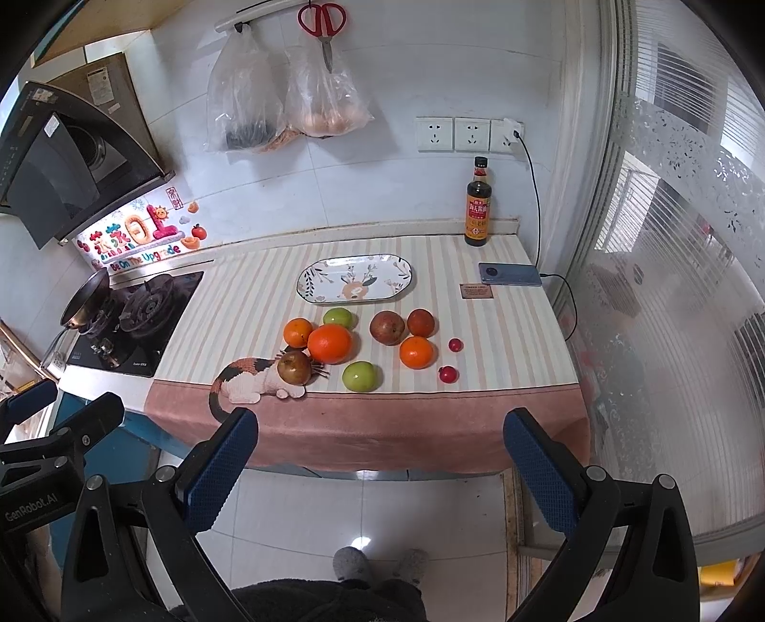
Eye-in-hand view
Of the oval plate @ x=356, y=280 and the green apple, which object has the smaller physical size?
The green apple
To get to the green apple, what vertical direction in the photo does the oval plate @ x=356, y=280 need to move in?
Down
